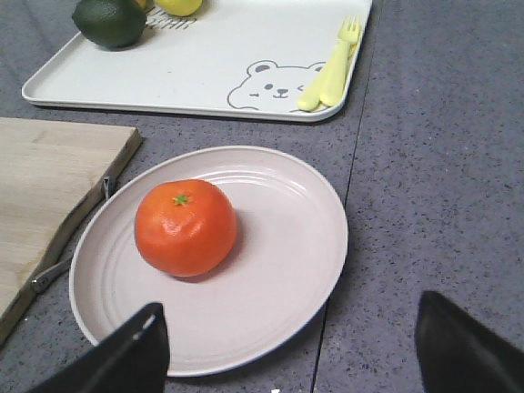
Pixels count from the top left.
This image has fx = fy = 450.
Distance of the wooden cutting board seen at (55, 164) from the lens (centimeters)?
41.6cm
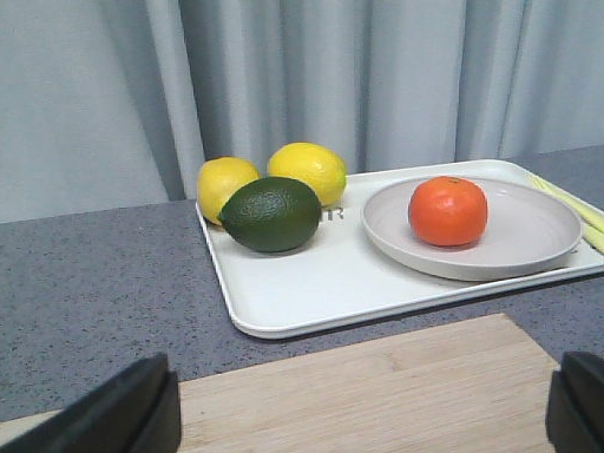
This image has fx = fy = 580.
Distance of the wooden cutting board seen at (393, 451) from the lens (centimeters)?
29.8cm
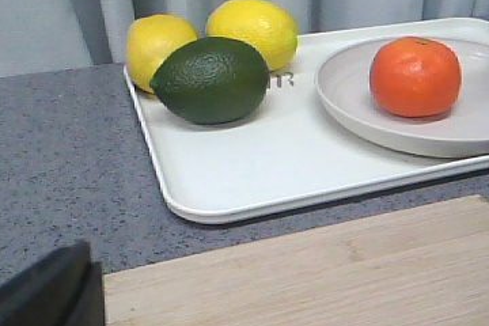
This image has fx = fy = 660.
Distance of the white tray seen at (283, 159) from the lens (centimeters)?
46.5cm
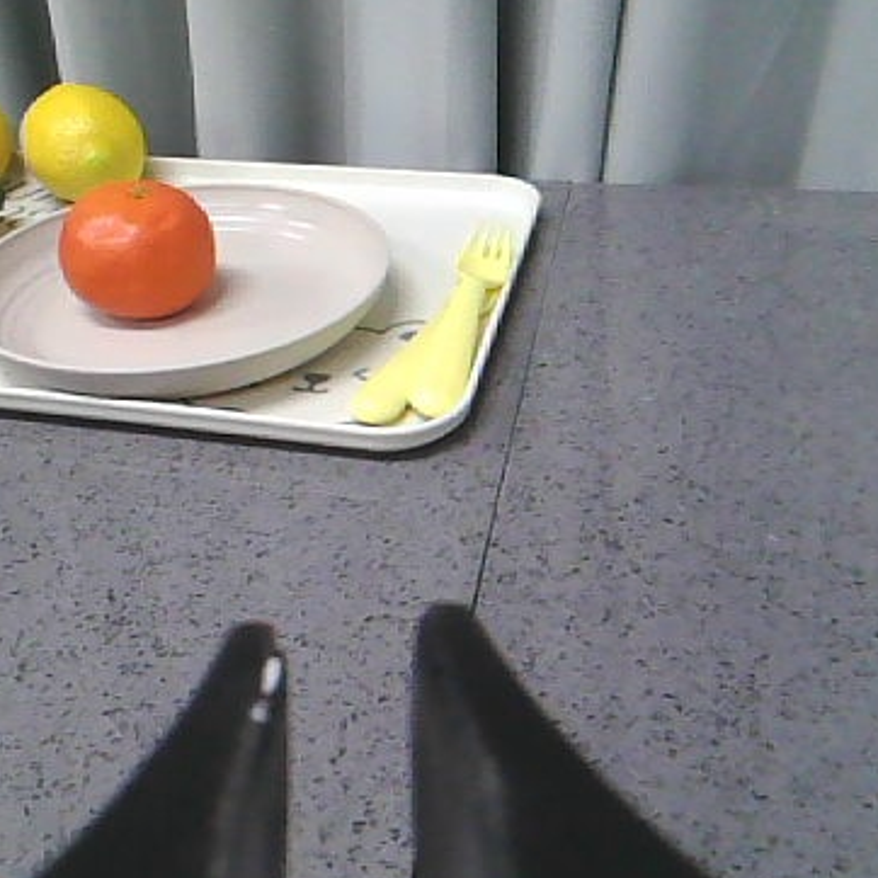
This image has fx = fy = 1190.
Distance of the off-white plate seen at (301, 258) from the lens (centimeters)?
60.8cm
